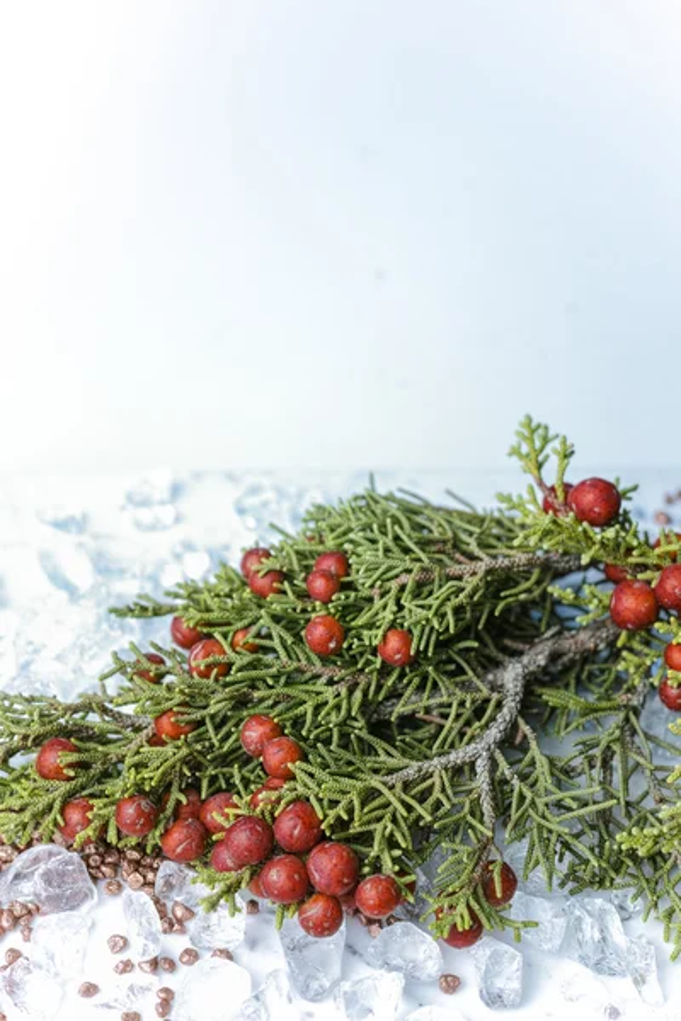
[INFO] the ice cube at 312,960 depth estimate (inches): 15.9
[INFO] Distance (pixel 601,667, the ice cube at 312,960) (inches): 3.9
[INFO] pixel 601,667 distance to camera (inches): 17.9
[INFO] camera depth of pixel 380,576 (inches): 16.9
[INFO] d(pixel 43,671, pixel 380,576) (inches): 3.9
